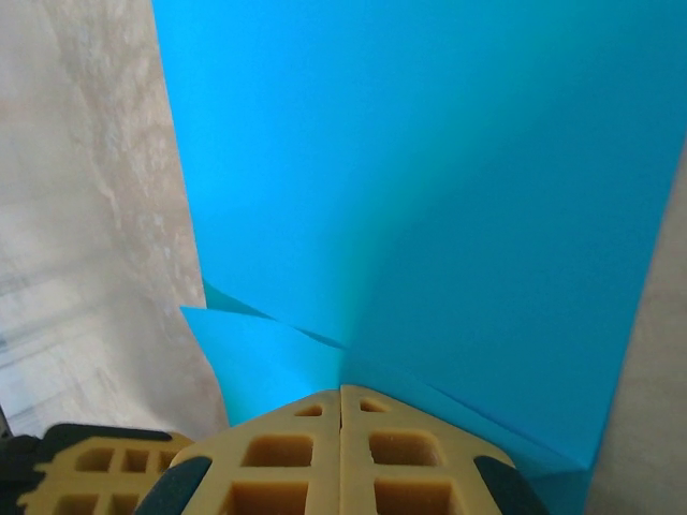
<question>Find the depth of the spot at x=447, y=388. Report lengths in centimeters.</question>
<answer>I'd estimate 7 cm.</answer>
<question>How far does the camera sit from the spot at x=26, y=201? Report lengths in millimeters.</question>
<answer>It's roughly 234 mm from the lens.</answer>
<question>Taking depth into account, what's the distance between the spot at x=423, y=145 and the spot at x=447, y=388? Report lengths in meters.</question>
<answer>Close to 0.04 m.</answer>
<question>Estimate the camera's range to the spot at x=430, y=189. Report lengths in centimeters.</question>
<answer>Maybe 6 cm.</answer>
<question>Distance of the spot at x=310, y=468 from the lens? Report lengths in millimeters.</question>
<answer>I'd say 61 mm.</answer>
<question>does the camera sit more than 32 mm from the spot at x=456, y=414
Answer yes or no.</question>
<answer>Yes</answer>
